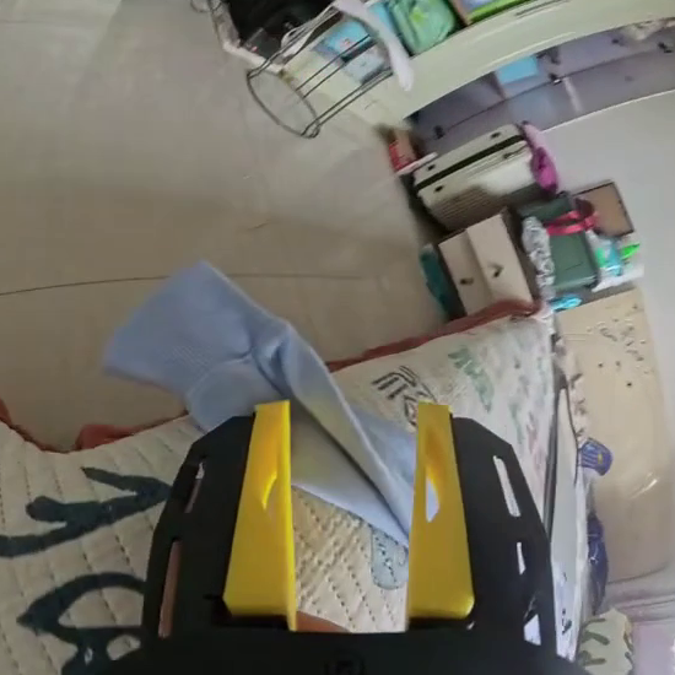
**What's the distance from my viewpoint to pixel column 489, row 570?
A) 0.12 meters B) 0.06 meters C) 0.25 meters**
B

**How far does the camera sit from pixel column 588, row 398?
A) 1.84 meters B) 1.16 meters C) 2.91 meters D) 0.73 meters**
A

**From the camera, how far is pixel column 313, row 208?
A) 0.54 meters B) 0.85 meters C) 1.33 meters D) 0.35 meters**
C

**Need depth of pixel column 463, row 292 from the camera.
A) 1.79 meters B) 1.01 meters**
A

